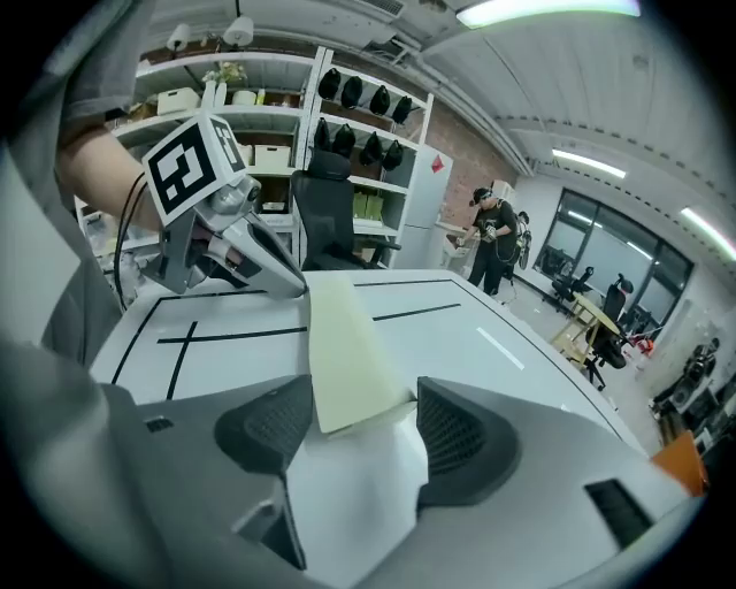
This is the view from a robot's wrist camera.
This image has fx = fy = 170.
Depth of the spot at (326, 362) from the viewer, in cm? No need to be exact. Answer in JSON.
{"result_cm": 11}
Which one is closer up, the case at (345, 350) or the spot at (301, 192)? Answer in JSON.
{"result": "case at (345, 350)"}
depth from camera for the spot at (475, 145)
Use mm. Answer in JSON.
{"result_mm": 2203}
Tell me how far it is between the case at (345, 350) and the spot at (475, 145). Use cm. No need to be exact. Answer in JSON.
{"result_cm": 385}
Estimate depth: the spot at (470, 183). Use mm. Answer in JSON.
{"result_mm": 2617}
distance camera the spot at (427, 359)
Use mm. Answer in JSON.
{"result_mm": 163}
